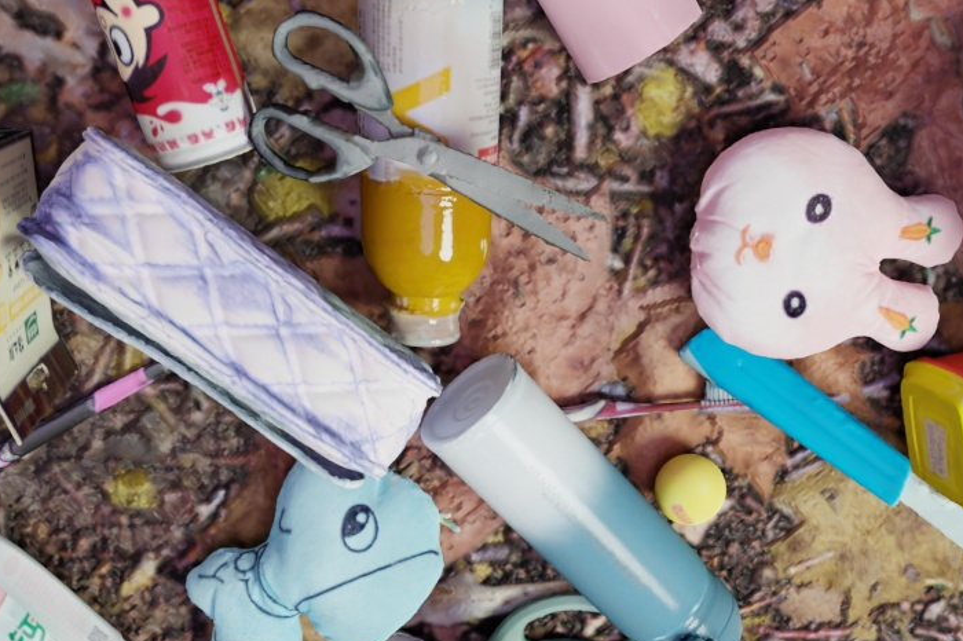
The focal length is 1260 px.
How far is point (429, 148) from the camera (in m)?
0.56
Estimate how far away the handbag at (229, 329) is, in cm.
58.4
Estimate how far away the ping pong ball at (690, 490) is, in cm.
71.4
